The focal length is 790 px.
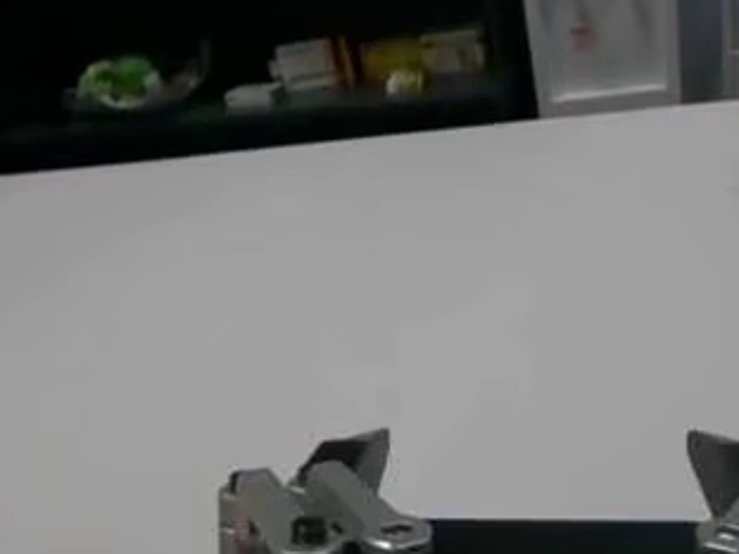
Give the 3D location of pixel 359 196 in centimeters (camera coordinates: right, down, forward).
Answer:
(-0.5, -6.0, 59.7)

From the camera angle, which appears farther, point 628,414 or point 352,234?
point 352,234

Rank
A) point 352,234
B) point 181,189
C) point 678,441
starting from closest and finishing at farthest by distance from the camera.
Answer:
1. point 678,441
2. point 352,234
3. point 181,189

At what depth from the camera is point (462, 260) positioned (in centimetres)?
48.1

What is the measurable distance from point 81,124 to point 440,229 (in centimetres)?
181.1

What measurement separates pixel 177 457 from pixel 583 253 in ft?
0.805

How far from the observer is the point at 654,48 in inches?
58.46

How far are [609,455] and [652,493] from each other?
0.027m

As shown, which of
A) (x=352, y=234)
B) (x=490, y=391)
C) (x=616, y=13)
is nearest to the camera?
(x=490, y=391)

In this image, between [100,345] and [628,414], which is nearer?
[628,414]

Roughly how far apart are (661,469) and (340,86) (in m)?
1.741

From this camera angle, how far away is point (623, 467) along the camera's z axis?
31.2cm

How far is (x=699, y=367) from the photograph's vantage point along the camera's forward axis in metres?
0.349

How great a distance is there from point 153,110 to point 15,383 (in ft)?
5.482

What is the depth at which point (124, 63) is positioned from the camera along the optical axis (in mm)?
2014

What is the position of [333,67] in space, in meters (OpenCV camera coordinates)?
(-0.080, -0.512, 1.964)

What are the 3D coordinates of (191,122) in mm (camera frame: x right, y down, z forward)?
(-414, -369, 1968)

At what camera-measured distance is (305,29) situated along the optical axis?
6.770ft

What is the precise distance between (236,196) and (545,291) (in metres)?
0.307

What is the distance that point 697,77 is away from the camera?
5.948 feet

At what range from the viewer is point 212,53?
2.153 meters

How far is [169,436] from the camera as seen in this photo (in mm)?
410
